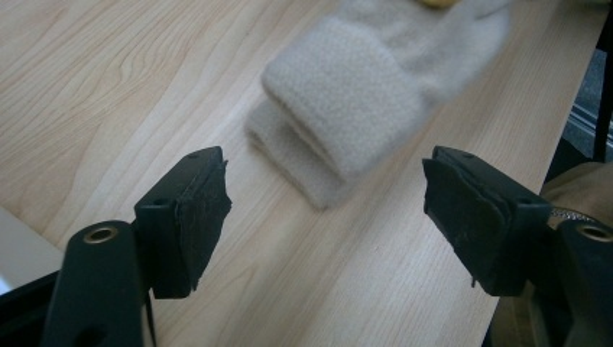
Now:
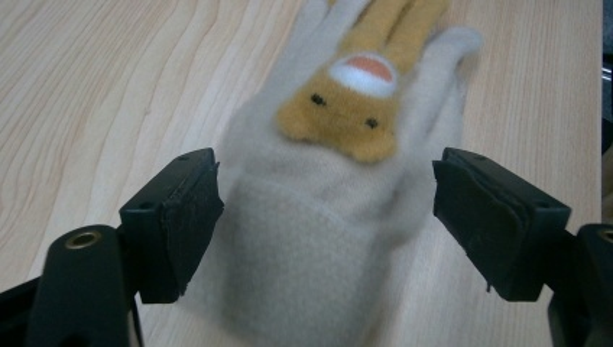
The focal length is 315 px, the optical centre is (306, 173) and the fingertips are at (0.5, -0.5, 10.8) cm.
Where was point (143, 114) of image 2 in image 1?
[245, 35]
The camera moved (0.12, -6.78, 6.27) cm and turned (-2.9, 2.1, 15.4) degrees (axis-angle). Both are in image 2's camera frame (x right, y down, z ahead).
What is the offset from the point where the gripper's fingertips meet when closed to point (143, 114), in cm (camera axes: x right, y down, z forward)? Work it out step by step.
Same point in image 1: (245, 35)
Lens distortion: small
Without the rotation = (245, 35) rotated by (2.9, -2.1, -15.4) degrees = (194, 38)
Shift in y = 38 - 114 = -76 px
Pixels from centre = 38 - 173 = -135 px
Depth = (focal length · move down - pixels from centre · move ahead) / shift = (315 · (-6.78) - (-135) · 6.27) / (-76) = (-2135.7 - (-846.45)) / (-76) = -1289.25 / (-76) = 17.0 cm
Right of the camera = (x - centre x) · depth / focal length = (143 - 306) · 17.0 / 315 = -8.8 cm
Down from the camera = (y - centre y) · depth / focal length = (114 - 173) · 17.0 / 315 = -3.2 cm
Offset = (right, down, depth) - fingertips = (-8.8, -3.2, 17.0) - (0.5, -0.5, 10.8) = (-9.3, -2.7, 6.2) cm
Is that point where the fingertips would close? no
